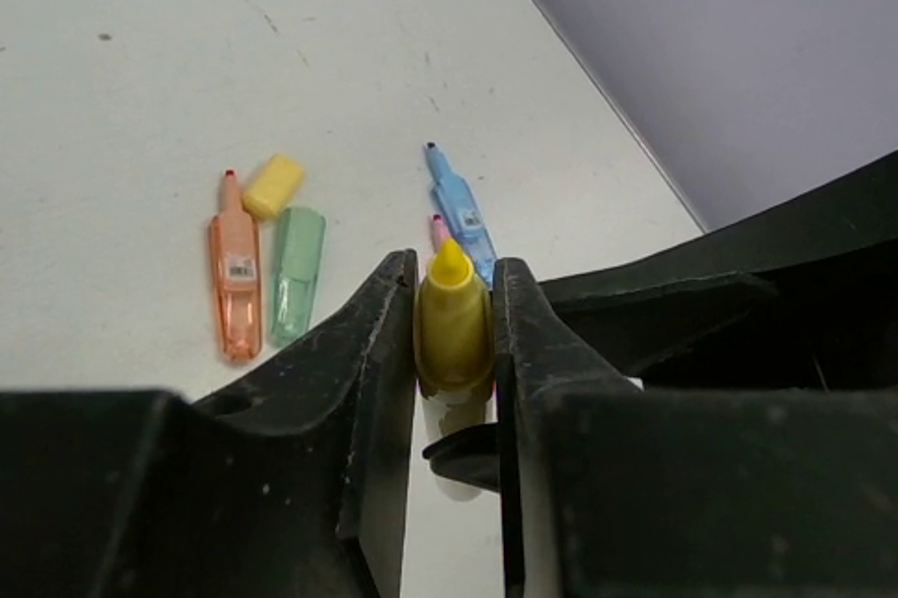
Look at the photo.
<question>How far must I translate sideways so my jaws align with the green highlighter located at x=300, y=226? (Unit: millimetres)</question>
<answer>107 mm to the left.</answer>
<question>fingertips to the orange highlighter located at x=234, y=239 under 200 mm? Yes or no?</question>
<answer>No.</answer>
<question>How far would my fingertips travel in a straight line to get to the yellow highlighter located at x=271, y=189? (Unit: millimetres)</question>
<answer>About 309 mm.</answer>
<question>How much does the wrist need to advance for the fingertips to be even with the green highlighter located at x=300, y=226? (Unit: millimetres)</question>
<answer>About 178 mm.</answer>
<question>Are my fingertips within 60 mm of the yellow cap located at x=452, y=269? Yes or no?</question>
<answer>Yes.</answer>
